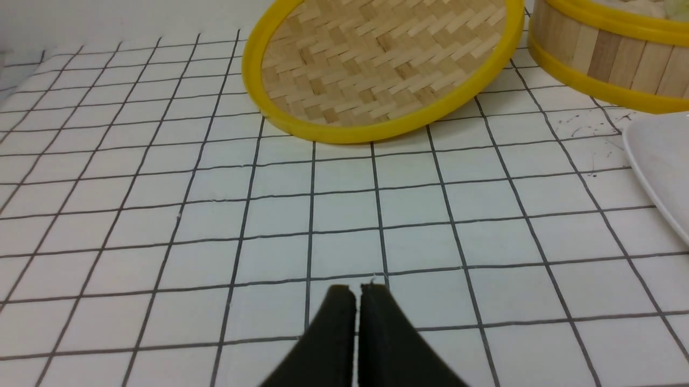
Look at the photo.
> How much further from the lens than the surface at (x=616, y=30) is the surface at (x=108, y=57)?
About 0.180 meters
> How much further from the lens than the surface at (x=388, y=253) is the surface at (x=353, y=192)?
About 0.046 meters
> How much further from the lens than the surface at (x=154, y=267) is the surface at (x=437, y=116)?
About 0.056 meters
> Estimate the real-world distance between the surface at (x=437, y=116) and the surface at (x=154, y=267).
About 0.225 meters
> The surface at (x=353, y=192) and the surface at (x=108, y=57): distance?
About 0.373 meters
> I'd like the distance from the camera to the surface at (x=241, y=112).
About 0.444 meters
